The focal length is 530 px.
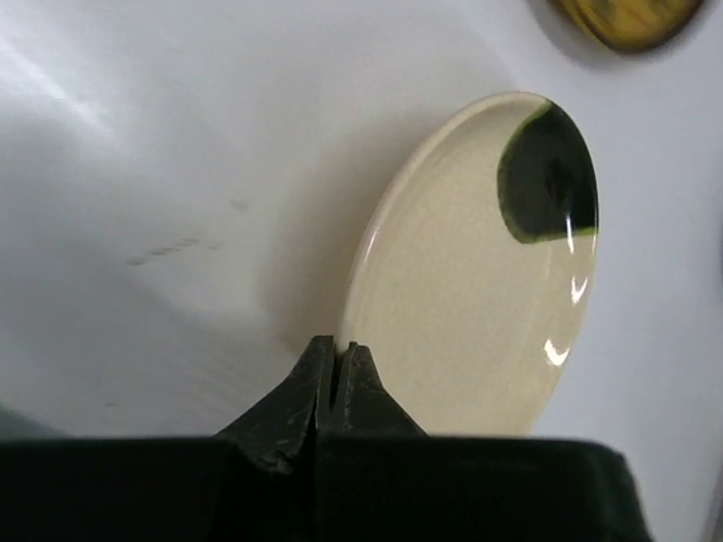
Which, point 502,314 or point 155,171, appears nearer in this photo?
point 155,171

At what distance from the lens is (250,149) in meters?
0.169

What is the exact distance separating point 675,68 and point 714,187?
93mm

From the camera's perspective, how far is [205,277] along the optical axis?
16.9 centimetres

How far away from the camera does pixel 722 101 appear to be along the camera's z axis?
12.72 inches

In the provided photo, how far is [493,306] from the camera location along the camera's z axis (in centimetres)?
21.4

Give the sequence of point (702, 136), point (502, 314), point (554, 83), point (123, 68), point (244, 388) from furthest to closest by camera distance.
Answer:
point (702, 136) → point (554, 83) → point (502, 314) → point (244, 388) → point (123, 68)

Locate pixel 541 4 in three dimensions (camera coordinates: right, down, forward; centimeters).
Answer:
(7.7, -11.3, 22.6)

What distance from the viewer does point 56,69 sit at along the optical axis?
0.138m

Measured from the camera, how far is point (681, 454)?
38.9 centimetres

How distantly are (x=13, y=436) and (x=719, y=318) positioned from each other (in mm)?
432

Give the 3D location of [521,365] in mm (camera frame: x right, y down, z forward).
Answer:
(70, 42, 228)

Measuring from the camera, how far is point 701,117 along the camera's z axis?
1.026 ft

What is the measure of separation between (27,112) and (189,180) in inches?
1.74

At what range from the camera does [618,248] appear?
0.291 meters

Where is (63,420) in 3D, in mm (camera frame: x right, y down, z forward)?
(-90, 45, 154)

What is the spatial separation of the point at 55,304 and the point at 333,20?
0.409 ft

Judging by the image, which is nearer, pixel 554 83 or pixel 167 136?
pixel 167 136

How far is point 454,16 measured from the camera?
0.666 feet

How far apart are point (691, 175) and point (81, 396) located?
13.55 inches

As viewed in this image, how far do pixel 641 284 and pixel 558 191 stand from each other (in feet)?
0.445

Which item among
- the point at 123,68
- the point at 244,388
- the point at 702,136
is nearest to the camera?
the point at 123,68

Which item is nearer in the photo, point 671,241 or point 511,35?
point 511,35
